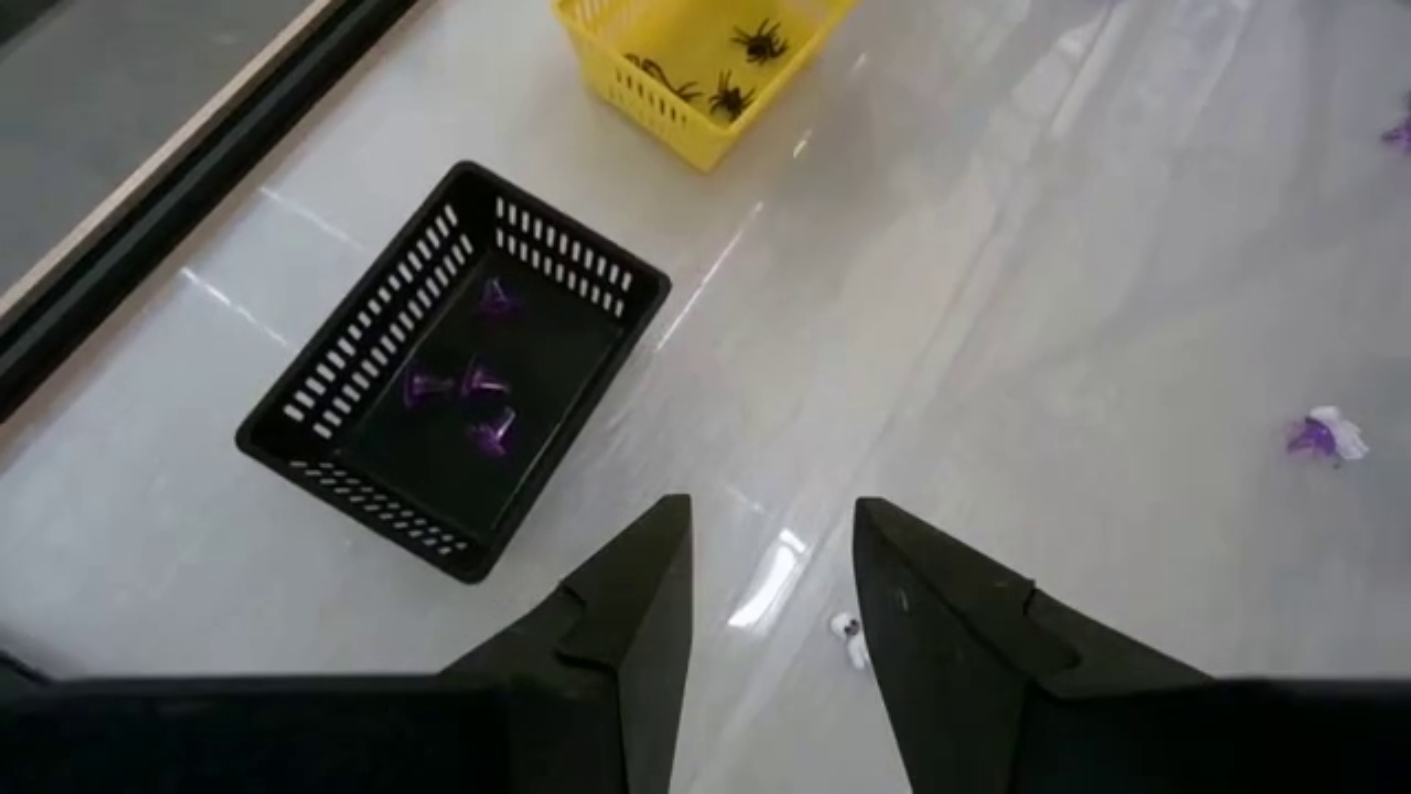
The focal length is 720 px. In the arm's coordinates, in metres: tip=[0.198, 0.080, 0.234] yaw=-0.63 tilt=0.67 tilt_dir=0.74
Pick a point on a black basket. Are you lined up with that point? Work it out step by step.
Black basket: pixel (419, 420)
Spot straight below the gripper: (657, 598)
Gap right in the picture ≈ -0.114 m
Gap up in the picture ≈ 0.079 m
Picture right, in the arm's axes = (cos(yaw), sin(yaw)) = (cos(-0.63), sin(-0.63)) = (0.808, -0.589)
Picture up, in the arm's axes = (-sin(yaw), cos(yaw)) = (0.589, 0.808)
Move = gap right × picture right + gap up × picture up = -0.114 × (0.808, -0.589) + 0.079 × (0.589, 0.808) = (-0.046, 0.131) m
Goal = tip + move = (0.198, 0.080) + (-0.046, 0.131) = (0.152, 0.211) m
Length of the move = √((-0.046)² + 0.131²) = 0.139 m
Lined up (within 0.02 m)? 0.139 ≥ 0.02, so no
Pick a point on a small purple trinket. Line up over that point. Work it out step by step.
Small purple trinket: pixel (488, 433)
Spot straight below the gripper: (657, 598)
Gap right in the picture ≈ -0.082 m
Gap up in the picture ≈ 0.075 m
Picture right, in the arm's axes = (cos(yaw), sin(yaw)) = (cos(-0.63), sin(-0.63)) = (0.808, -0.589)
Picture up, in the arm's axes = (-sin(yaw), cos(yaw)) = (0.589, 0.808)
Move = gap right × picture right + gap up × picture up = -0.082 × (0.808, -0.589) + 0.075 × (0.589, 0.808) = (-0.022, 0.109) m
Goal = tip + move = (0.198, 0.080) + (-0.022, 0.109) = (0.176, 0.189) m
Length of the move = √((-0.022)² + 0.109²) = 0.111 m
Lined up already (within 0.02 m)? 0.111 ≥ 0.02, so no
